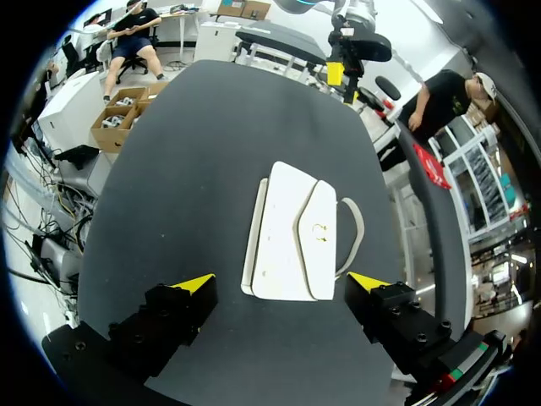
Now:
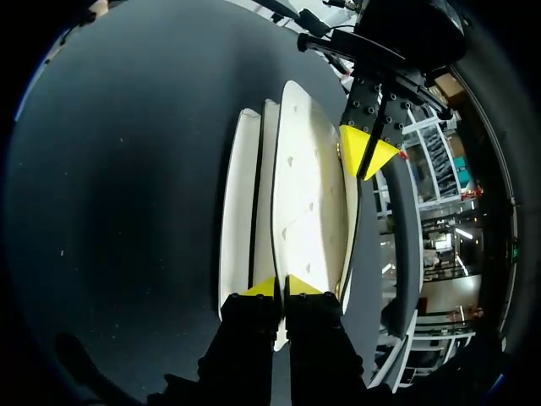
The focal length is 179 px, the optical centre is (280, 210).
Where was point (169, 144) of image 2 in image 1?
[227, 195]
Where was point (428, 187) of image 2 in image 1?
[481, 214]
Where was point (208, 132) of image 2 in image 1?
[249, 189]
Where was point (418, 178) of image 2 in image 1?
[471, 206]
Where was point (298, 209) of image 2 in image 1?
[288, 230]
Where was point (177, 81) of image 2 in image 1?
[230, 157]
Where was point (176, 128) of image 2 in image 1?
[231, 186]
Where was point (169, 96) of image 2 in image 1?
[226, 167]
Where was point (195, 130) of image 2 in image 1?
[242, 188]
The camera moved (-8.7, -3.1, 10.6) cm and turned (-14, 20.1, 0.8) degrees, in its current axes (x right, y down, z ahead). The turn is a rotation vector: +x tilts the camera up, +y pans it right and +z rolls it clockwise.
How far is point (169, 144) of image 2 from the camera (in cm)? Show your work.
In image 1: (227, 195)
Lens distortion: too large to triangulate
Estimated depth ≈ 12.4 cm
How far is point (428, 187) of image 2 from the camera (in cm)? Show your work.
In image 1: (481, 214)
Lens distortion: too large to triangulate
Estimated depth ≈ 215.5 cm
